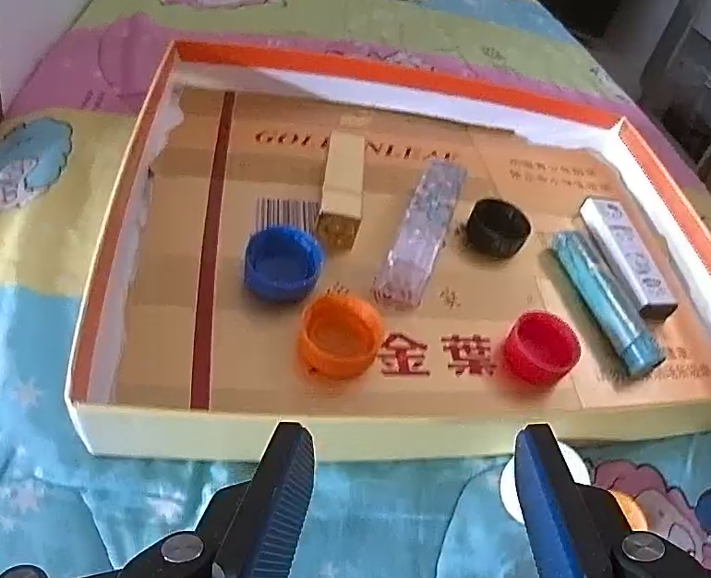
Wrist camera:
Question: Distance of the gold box at pixel (343, 194) from the lens (centimeters)? Digits only.
Answer: 24.3

Question: what's the real distance the gold box at pixel (343, 194) to the white printed box at pixel (628, 258)
Give it in centimeters. Digits only.
Answer: 15.1

Question: I need the actual distance from the spot at pixel (335, 382) to the spot at pixel (192, 335), not the on-screen one. Give it in centimeters. Digits only.
Answer: 5.5

